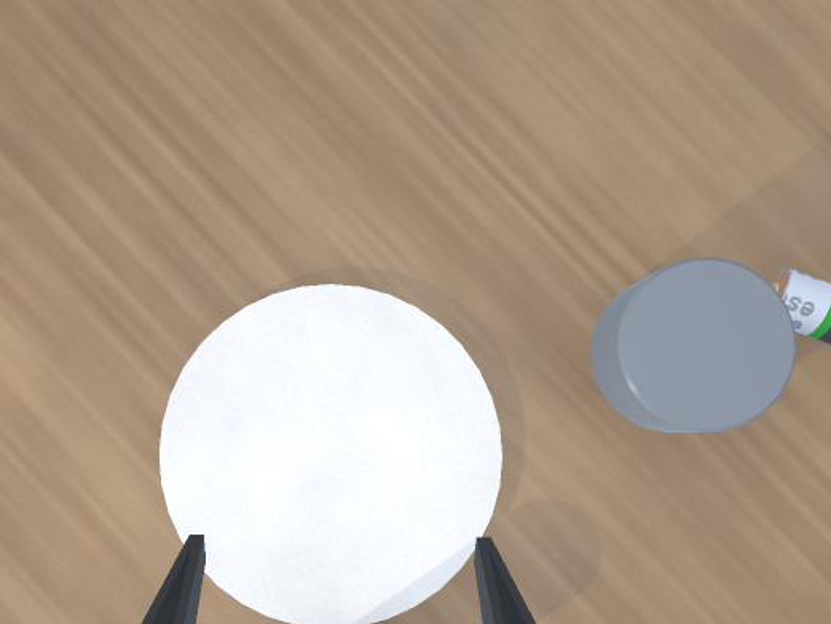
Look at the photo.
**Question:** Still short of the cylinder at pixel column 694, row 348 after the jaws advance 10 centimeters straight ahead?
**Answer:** No.

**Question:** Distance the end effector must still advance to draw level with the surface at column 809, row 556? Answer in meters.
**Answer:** ~0.065 meters.

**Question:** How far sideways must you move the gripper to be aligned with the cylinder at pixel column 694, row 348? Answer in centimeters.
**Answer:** Right by 8.3 centimeters.

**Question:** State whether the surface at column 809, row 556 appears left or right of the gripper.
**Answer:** Right.

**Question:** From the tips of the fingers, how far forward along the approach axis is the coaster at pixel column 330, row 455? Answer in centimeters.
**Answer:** ~7.9 centimeters.

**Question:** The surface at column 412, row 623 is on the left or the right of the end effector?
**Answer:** Right.

